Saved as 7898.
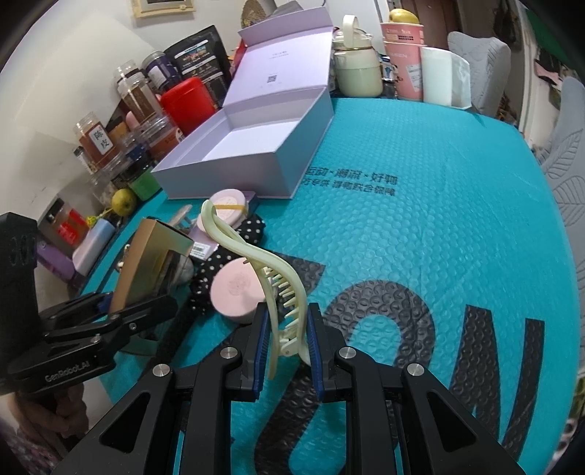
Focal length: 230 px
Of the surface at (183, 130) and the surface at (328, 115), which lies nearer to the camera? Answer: The surface at (328, 115)
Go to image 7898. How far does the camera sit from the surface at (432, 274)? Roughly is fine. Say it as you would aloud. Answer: One hundred forty-one millimetres
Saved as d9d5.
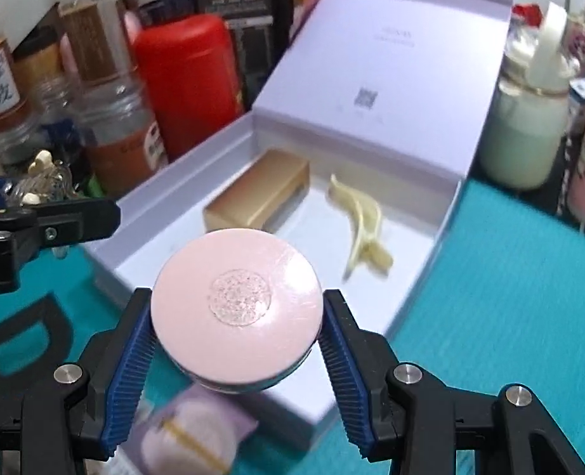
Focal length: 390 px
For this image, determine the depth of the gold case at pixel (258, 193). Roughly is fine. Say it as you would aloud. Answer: Three hundred nineteen millimetres
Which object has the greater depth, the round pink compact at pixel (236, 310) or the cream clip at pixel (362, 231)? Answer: The cream clip
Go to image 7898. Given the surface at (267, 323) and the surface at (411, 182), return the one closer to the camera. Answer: The surface at (267, 323)
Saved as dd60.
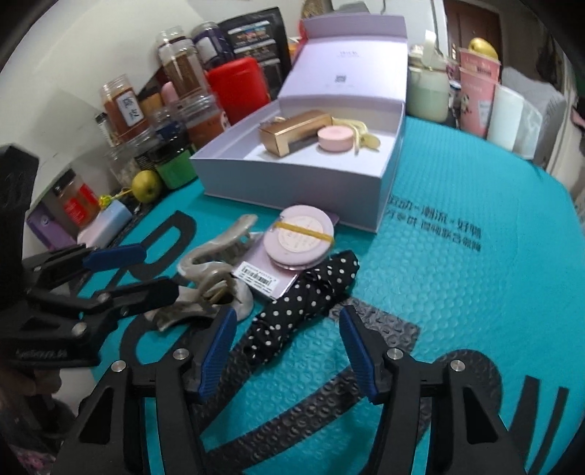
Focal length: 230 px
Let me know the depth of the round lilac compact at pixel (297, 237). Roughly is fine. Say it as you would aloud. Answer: One hundred sixty-four millimetres
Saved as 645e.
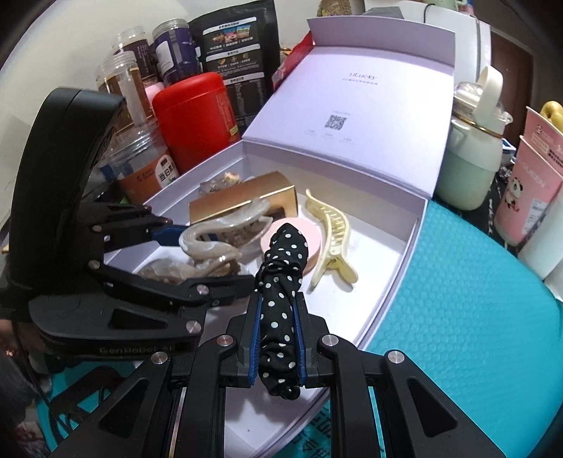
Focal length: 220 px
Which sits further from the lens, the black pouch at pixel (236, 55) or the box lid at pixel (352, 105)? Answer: The black pouch
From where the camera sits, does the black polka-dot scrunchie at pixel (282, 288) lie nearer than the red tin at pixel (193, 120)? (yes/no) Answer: Yes
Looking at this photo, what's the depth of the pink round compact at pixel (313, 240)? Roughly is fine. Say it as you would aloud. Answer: One hundred seventy-three millimetres
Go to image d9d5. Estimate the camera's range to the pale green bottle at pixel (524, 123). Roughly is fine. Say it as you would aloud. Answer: Three hundred seventeen millimetres
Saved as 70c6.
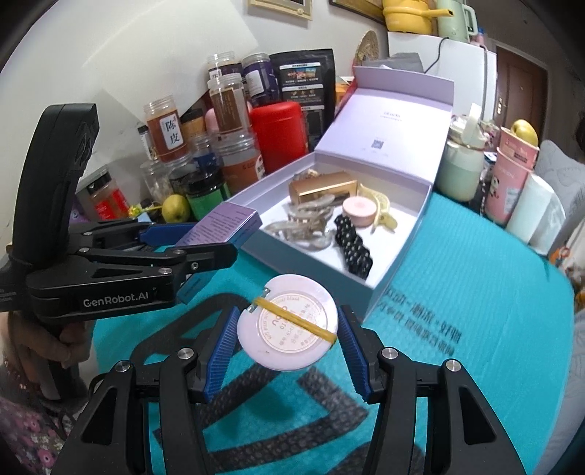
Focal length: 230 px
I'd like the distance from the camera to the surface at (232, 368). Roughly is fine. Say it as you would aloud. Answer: One hundred eighty-nine millimetres
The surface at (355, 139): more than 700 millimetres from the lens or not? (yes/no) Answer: No
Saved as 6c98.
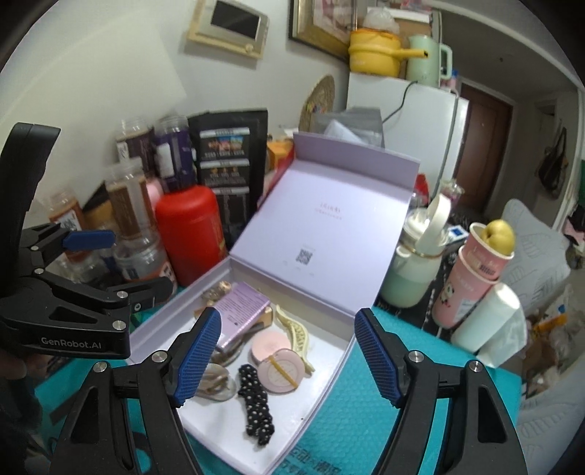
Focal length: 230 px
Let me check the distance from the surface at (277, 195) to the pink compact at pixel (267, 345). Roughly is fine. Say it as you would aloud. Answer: Two hundred thirty-six millimetres
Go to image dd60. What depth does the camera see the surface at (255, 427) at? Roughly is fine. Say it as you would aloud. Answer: One hundred ten millimetres
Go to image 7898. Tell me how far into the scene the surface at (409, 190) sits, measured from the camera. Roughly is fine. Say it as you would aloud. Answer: One hundred ninety-three millimetres
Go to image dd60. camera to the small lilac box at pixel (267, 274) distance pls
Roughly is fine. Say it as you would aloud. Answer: One hundred sixty-five millimetres
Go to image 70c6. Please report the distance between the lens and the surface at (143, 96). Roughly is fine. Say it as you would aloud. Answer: Two hundred seventy-four millimetres
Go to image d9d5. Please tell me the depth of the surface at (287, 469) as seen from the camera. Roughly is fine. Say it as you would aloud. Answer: Two hundred six millimetres
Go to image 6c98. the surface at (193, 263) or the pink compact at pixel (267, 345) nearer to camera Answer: The pink compact at pixel (267, 345)
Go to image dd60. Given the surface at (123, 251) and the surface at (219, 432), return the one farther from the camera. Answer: The surface at (123, 251)
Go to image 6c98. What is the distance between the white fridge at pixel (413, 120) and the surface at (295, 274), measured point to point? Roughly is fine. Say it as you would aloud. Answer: Seven hundred ninety-eight millimetres
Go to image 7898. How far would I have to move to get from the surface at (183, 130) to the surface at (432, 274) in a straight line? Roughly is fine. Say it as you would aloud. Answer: Four hundred eighty millimetres
